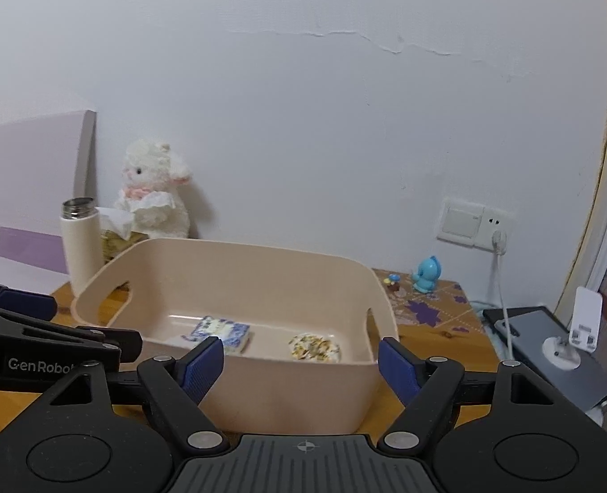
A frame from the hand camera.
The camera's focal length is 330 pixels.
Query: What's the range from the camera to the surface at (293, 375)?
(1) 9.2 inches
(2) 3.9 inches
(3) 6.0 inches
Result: (1)
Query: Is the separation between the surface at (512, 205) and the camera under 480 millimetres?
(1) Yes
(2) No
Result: (2)
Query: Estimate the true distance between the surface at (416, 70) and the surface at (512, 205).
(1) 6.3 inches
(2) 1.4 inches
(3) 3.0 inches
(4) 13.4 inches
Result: (4)
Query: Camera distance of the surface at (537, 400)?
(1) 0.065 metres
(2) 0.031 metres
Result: (1)
